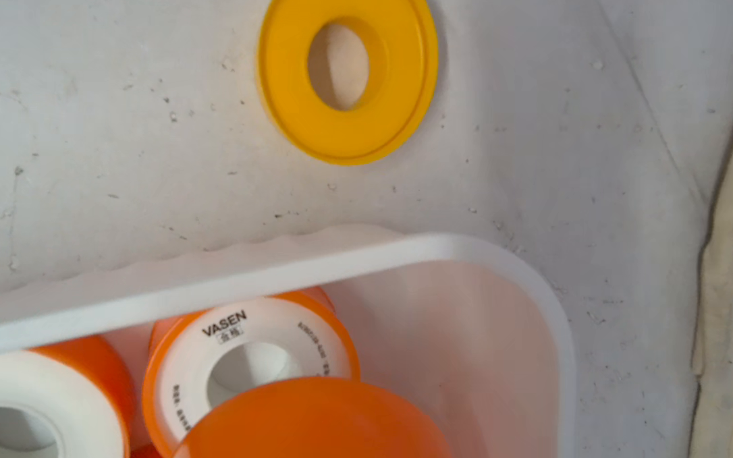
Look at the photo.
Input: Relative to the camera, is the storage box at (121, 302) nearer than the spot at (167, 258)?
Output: yes
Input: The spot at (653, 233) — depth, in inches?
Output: 8.9in
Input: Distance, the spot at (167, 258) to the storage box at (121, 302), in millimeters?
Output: 68mm
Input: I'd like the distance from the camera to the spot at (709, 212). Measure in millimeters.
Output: 234mm
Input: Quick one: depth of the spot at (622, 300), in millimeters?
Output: 228mm
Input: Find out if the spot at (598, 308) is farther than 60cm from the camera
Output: no
